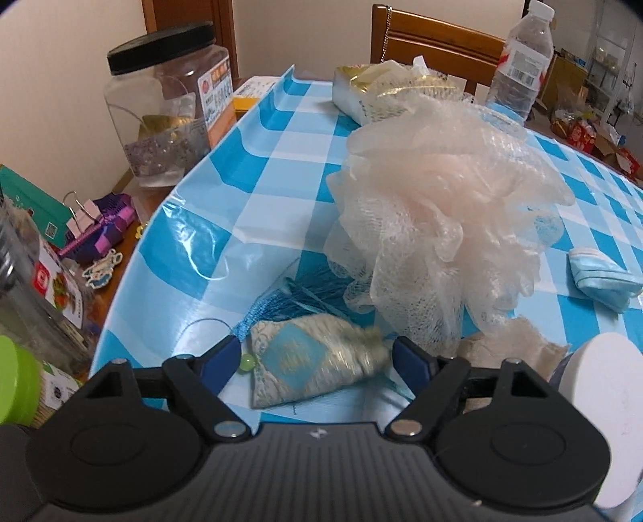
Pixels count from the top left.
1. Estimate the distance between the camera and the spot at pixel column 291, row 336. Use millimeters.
Around 157 millimeters
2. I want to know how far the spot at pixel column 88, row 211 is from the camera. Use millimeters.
Around 200 millimeters
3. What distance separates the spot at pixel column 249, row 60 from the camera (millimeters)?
Around 1609 millimeters
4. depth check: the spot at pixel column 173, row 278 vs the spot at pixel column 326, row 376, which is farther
The spot at pixel column 173, row 278
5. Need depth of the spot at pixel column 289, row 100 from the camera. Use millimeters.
Around 370 millimeters
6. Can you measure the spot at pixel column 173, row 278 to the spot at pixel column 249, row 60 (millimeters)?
Around 2040 millimeters
